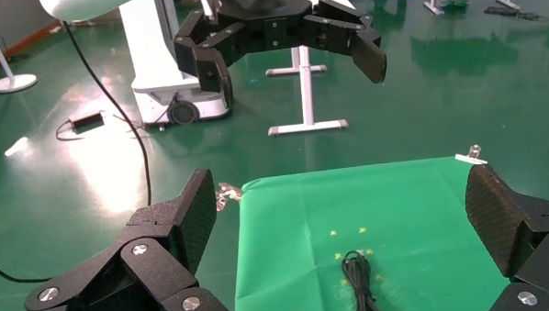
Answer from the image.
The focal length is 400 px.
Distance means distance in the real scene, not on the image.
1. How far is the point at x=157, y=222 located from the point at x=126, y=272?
Around 1.6 centimeters
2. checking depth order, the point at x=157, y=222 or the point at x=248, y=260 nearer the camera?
The point at x=157, y=222
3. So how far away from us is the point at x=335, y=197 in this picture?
Around 91.3 centimeters
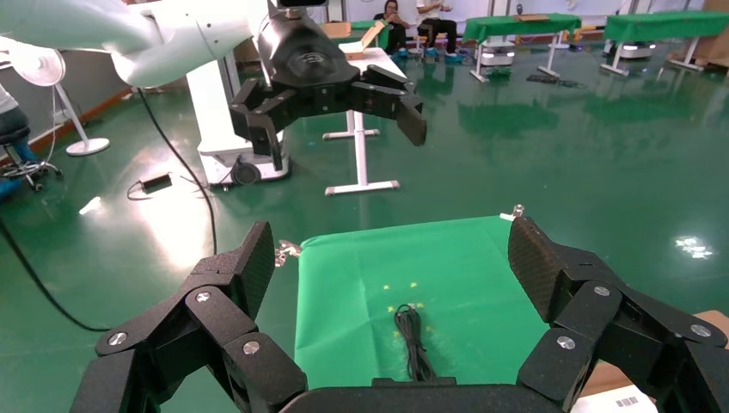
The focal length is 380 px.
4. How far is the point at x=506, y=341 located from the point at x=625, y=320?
Around 66.4 centimeters
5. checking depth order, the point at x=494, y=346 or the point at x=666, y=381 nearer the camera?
The point at x=666, y=381
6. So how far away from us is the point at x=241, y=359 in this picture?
Around 7.9 centimeters
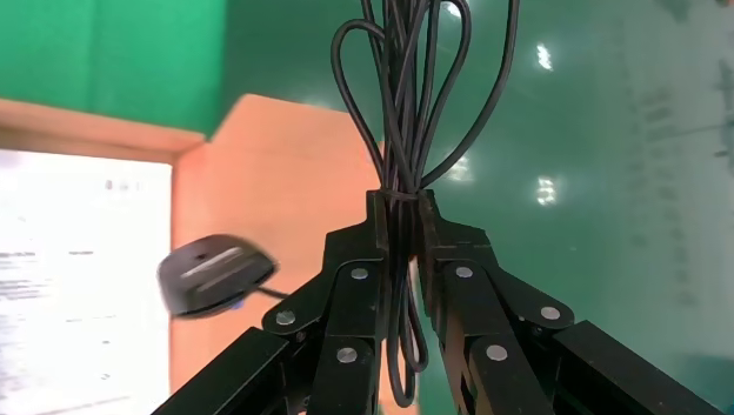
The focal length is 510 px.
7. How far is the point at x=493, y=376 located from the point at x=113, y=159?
Around 39.3 centimeters
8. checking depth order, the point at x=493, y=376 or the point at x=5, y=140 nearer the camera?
The point at x=493, y=376
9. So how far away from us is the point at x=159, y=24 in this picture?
Around 43.9 centimeters
